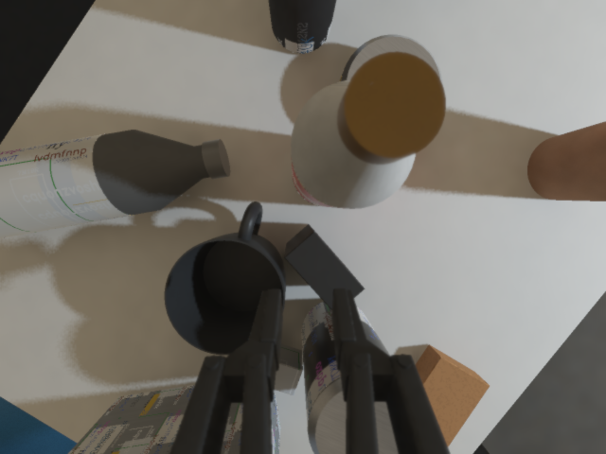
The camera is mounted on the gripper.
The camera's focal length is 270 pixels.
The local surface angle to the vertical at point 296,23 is 0 degrees.
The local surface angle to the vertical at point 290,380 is 90 degrees.
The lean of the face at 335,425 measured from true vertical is 90 degrees.
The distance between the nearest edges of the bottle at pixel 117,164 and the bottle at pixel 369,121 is 0.052 meters.
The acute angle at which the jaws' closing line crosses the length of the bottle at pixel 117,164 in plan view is 9 degrees.
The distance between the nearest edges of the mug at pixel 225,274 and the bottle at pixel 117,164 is 0.030 meters.
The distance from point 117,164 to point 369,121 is 0.183 meters.
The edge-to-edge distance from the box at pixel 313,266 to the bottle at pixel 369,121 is 0.019 meters.
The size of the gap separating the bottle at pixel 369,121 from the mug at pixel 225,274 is 0.032 meters.
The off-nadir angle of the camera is 5 degrees.
